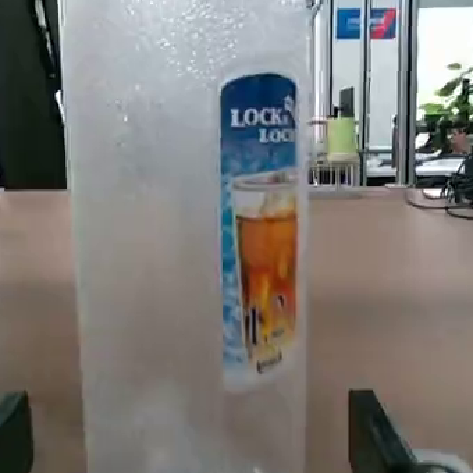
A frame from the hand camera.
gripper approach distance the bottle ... 2.0 cm
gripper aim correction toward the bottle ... 0.2 cm left; 5.3 cm up
